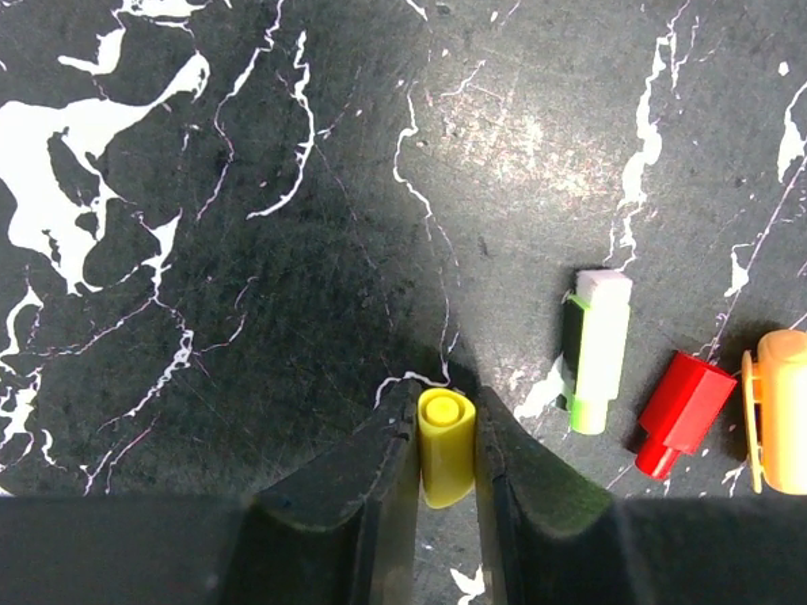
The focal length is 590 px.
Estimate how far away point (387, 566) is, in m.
0.091
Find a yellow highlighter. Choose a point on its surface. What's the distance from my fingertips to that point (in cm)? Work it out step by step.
Where the fingertips would meet: pixel (445, 397), depth ≈ 14.9 cm
Yellow highlighter: pixel (446, 413), depth ≈ 12.7 cm
Forward = object depth - fingertip depth = 12.7 - 14.9 = -2.2 cm
Right of the fingertips ≈ 0.1 cm
Down from the fingertips ≈ 0.1 cm
Distance = √(forward² + right² + down²) = √((-2.2)² + 0.1² + 0.1²) = 2.2 cm
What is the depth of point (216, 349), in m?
0.139
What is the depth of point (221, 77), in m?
0.120
